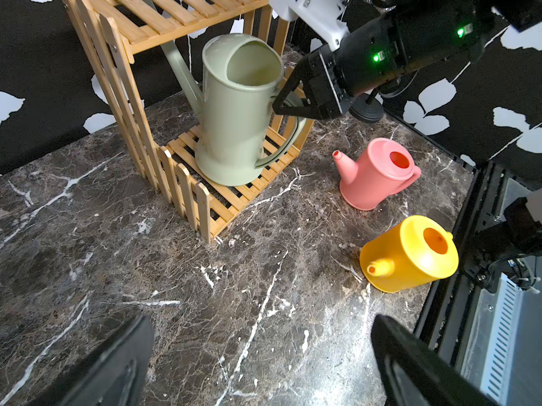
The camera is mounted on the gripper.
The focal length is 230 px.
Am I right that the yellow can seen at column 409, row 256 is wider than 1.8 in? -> Yes
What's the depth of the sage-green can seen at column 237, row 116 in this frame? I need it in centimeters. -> 32.9 cm
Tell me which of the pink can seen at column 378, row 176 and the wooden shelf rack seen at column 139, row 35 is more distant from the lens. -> The pink can
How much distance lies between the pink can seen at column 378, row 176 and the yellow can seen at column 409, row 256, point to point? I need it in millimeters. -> 147 mm
